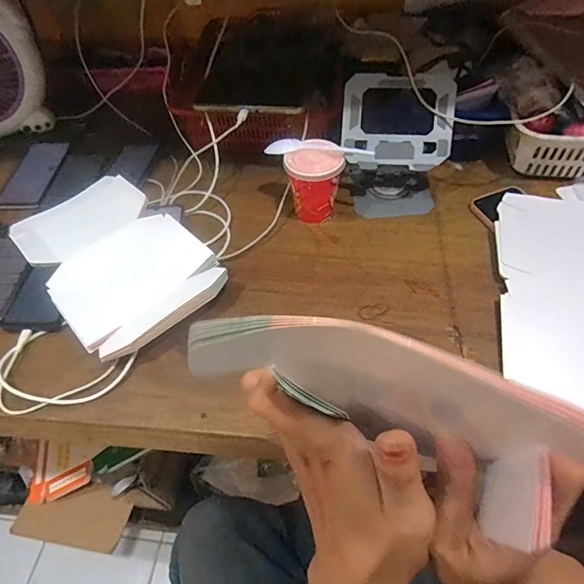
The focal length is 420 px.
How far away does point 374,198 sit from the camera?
0.617m

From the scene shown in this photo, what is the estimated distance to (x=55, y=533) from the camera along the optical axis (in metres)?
0.753

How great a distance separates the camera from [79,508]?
0.769m

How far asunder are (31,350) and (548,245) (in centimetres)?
62.7

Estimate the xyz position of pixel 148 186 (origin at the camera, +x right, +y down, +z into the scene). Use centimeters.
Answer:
(-22.0, -16.2, 65.0)

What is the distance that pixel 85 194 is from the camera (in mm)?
611

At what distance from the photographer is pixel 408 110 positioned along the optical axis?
22.56 inches

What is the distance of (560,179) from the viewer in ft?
1.960

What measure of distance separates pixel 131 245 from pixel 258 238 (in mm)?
167

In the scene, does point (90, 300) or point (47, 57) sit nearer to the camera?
point (90, 300)

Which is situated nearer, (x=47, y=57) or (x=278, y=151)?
(x=278, y=151)

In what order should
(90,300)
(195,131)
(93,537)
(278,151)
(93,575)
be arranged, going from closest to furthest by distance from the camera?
(90,300)
(278,151)
(195,131)
(93,537)
(93,575)

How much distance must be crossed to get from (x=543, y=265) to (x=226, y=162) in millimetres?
488

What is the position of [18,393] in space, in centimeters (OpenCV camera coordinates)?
(-29.1, 10.8, 45.1)

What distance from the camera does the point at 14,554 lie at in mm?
1045

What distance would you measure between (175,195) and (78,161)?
0.667 ft

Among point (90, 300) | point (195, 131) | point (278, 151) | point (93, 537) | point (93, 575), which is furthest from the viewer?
point (93, 575)

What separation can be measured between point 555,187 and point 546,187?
0.011 metres

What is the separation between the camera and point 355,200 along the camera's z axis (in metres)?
0.613

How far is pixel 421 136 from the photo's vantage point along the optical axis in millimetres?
575

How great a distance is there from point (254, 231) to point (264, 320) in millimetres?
463

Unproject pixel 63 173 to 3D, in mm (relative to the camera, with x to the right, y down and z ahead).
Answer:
(-367, -190, 682)
